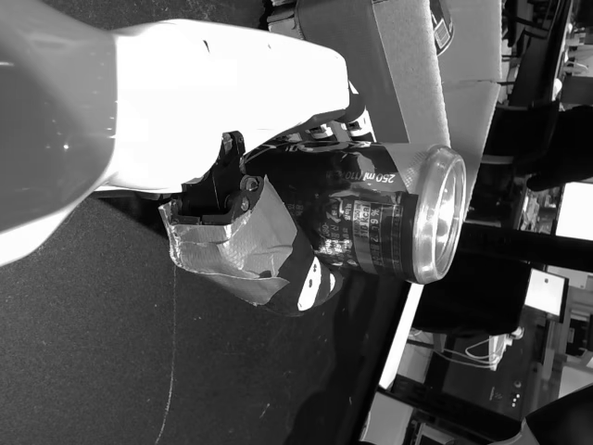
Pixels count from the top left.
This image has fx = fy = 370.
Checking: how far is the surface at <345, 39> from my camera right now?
~18.9 cm.
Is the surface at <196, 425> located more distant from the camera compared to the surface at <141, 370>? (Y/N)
Y.
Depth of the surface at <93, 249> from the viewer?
~15.0 cm.
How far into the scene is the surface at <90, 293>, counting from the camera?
~15.1 cm.
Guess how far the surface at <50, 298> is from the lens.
~13.8 cm.
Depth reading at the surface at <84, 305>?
~15.0 cm.
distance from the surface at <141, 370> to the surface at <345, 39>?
~19.4 cm.
